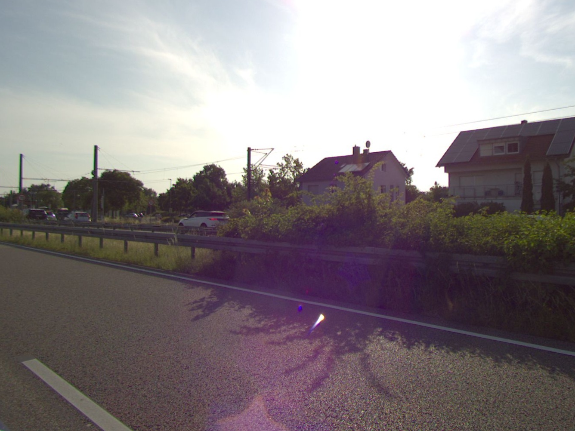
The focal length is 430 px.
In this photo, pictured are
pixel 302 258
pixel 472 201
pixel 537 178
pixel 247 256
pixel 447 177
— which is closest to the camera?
pixel 302 258

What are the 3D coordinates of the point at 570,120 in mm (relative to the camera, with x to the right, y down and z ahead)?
(26421, -8604, 37851)

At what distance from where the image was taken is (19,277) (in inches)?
400

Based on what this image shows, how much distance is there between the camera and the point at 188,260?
1153 cm

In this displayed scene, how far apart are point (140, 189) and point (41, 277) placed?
73923 millimetres

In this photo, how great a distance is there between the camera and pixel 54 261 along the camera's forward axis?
517 inches

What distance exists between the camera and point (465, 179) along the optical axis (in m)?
41.9

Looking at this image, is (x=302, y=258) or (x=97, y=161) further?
(x=97, y=161)

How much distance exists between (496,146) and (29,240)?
3689 cm

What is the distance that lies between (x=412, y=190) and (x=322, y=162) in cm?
2293

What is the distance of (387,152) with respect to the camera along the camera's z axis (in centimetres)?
5332

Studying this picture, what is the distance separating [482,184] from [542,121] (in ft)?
27.4

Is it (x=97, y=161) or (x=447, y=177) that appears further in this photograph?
(x=97, y=161)

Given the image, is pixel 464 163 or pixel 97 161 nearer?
pixel 464 163

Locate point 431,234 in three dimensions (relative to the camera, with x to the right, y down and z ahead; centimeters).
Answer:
(228, 29, 663)

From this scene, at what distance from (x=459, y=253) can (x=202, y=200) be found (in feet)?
211

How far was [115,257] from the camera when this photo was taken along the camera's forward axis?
522 inches

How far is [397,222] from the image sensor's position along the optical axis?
747 cm

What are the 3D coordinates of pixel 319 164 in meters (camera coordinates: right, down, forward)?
(4.53, -7.03, 60.08)

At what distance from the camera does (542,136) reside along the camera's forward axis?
38183 millimetres

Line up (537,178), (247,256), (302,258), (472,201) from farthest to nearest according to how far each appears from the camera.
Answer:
1. (472,201)
2. (537,178)
3. (247,256)
4. (302,258)

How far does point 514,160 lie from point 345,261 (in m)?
35.5

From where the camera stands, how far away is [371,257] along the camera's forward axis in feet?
23.4
